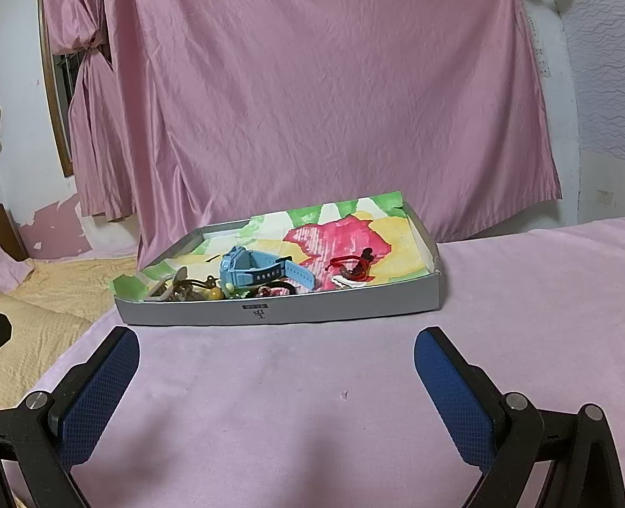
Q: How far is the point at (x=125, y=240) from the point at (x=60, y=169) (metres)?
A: 0.645m
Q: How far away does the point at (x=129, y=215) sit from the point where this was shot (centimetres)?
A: 145.5cm
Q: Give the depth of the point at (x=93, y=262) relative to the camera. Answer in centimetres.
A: 152.4cm
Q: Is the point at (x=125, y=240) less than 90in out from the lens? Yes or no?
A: yes
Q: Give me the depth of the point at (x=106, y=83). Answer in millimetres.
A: 1219mm
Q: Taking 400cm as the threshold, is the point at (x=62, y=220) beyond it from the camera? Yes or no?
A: no
